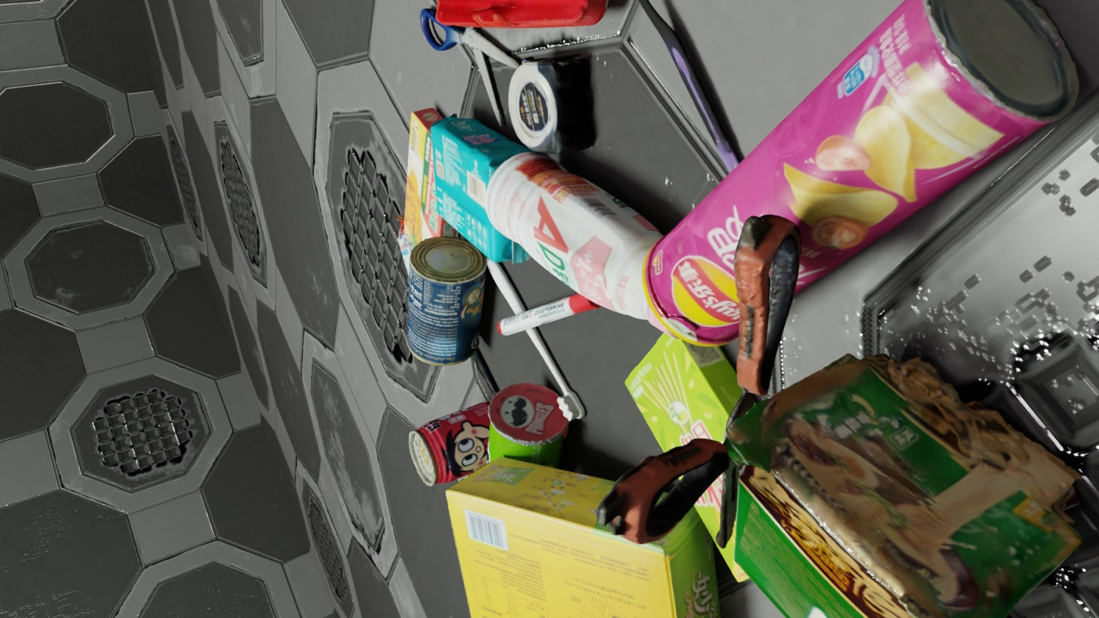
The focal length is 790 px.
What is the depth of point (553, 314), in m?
0.65
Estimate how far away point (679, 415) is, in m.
0.50
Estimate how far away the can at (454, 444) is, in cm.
82.8
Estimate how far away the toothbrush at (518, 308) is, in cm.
70.9
